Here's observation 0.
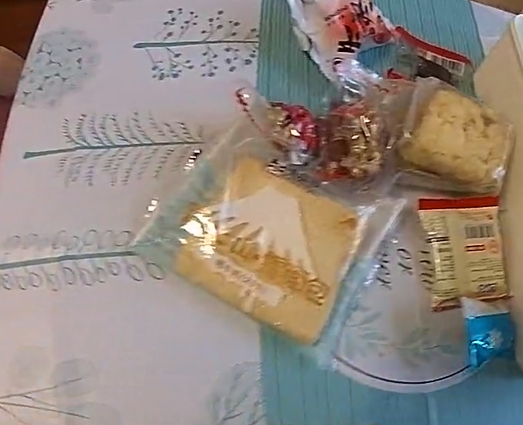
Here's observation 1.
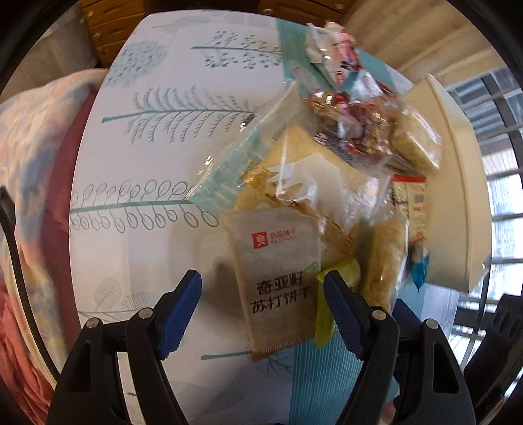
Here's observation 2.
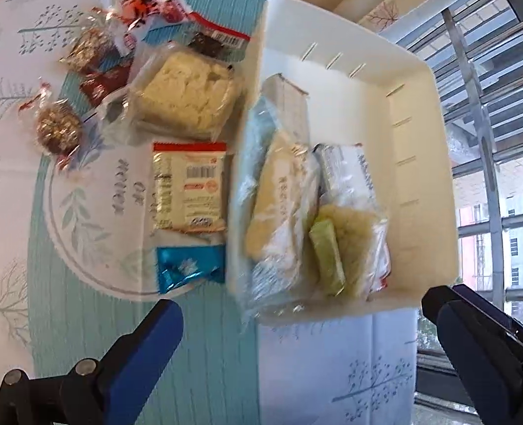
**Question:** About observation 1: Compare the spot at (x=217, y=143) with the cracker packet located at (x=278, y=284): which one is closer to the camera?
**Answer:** the cracker packet located at (x=278, y=284)

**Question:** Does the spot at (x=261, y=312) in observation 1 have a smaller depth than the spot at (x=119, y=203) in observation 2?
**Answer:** yes

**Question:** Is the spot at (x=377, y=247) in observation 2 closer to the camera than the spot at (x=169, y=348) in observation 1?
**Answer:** no

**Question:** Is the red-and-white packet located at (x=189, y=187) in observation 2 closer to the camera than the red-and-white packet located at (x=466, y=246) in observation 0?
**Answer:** yes

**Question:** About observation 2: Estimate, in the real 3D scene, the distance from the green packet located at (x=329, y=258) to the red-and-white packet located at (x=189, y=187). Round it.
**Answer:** approx. 14 centimetres

